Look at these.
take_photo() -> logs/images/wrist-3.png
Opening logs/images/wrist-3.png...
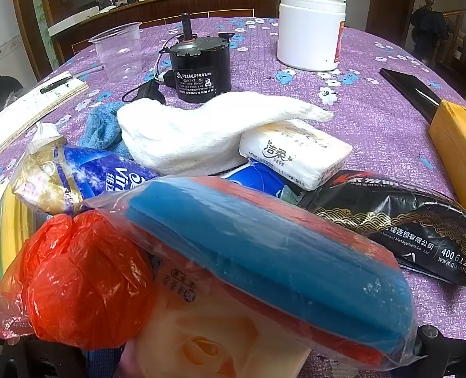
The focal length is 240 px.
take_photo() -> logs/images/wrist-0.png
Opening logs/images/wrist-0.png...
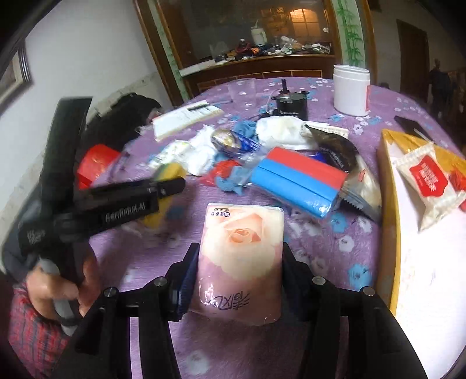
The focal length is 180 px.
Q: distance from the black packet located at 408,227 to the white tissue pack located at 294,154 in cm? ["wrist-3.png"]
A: 7.4
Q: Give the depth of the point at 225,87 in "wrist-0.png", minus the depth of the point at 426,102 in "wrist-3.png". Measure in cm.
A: 40.5
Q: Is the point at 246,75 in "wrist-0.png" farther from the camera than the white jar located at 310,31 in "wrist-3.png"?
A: Yep
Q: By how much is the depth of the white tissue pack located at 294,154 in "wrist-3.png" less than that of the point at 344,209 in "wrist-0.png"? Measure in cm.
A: 3.7
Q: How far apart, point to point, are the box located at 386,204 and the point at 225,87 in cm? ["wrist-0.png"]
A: 73.4
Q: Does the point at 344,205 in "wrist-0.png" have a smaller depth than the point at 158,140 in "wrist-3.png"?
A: Nope
